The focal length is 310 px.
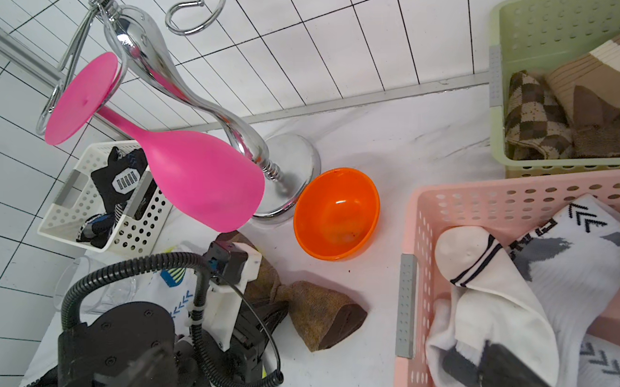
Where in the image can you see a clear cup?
[98,288]

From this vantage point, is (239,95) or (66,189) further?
(66,189)

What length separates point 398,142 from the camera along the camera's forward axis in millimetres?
442

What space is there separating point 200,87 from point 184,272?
345mm

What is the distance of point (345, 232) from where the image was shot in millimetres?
409

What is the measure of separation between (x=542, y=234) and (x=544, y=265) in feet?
0.088

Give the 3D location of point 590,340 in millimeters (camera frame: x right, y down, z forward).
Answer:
(219, 107, 234)

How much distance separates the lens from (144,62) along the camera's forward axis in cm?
31.5

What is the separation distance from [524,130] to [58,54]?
32.75 inches

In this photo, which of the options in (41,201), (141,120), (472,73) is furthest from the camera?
(141,120)

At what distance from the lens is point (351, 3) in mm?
409

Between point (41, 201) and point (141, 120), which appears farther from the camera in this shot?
point (141, 120)

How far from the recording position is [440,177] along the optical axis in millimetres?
389

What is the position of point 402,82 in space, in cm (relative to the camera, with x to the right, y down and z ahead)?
(15.1, -17.0, 49.9)

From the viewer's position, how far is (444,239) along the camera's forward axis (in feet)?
1.107

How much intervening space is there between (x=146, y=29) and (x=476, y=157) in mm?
388

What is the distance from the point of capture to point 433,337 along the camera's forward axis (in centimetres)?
28.4

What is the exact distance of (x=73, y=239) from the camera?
2.268 feet
